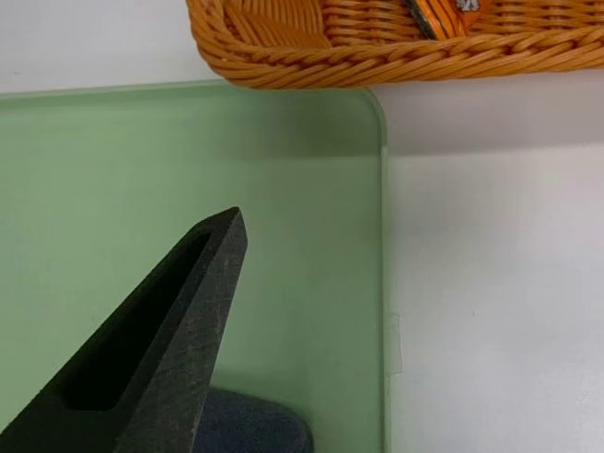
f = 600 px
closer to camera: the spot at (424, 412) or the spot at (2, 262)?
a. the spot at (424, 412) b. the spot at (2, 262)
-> a.
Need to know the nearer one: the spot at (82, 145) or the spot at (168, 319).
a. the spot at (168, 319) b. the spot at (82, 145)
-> a.
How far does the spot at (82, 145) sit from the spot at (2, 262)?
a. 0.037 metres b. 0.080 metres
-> b.
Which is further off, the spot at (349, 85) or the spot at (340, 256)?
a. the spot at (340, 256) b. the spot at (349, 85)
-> a.
